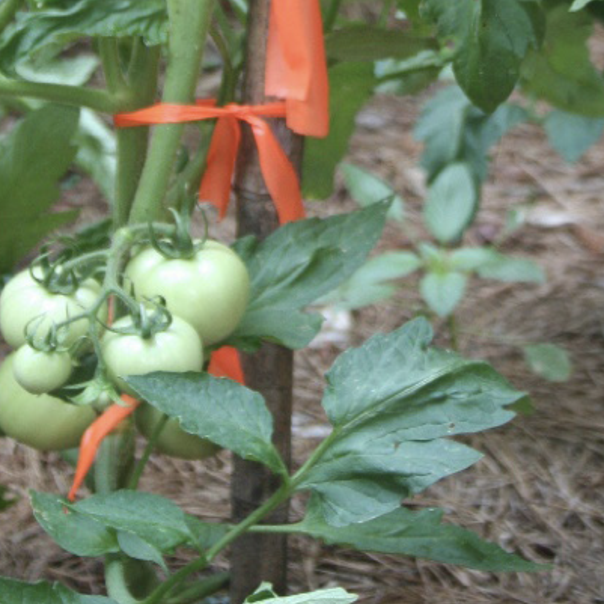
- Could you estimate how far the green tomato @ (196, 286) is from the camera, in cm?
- I'd estimate 115.1 centimetres.
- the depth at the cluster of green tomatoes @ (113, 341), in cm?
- Its depth is about 114.1 centimetres.
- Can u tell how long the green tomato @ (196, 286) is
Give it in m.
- Around 0.062 metres long.
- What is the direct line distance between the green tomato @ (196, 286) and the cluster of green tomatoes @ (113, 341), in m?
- Roughly 0.049 metres.
